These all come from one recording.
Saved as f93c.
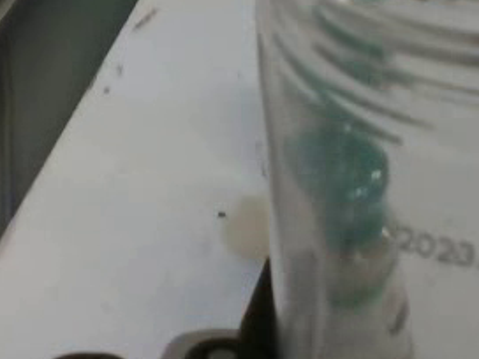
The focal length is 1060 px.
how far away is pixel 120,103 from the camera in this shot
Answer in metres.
approximately 0.505 m
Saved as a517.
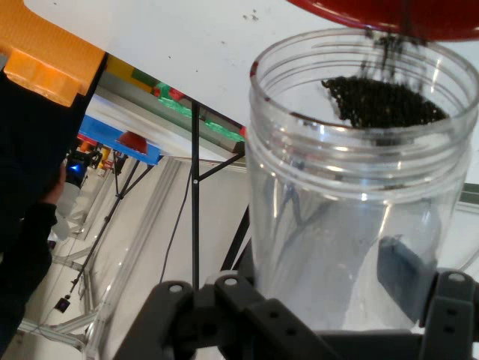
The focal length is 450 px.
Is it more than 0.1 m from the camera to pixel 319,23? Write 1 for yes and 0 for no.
1
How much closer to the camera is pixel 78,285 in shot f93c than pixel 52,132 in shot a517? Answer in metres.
0.539 m
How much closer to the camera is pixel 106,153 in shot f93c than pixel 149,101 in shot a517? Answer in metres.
0.831 m
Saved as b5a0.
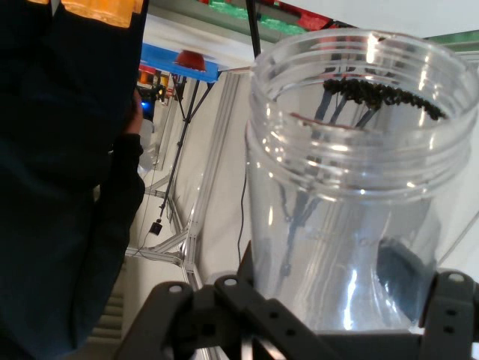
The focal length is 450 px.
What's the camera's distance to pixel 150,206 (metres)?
approximately 5.283 m
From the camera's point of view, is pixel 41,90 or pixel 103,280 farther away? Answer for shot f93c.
pixel 41,90
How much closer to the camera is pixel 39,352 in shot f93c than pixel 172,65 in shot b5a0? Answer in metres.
1.757 m
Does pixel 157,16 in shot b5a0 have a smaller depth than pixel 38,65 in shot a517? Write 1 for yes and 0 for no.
0
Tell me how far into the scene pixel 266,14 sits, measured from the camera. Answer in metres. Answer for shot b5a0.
approximately 1.092 m
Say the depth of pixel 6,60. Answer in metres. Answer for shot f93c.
approximately 0.812 m
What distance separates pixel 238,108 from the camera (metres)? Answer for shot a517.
approximately 0.730 m
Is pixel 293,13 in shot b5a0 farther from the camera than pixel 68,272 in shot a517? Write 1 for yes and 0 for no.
0
